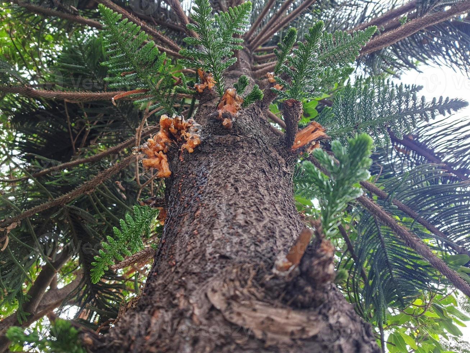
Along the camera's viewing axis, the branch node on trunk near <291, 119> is 24.6 inches out.
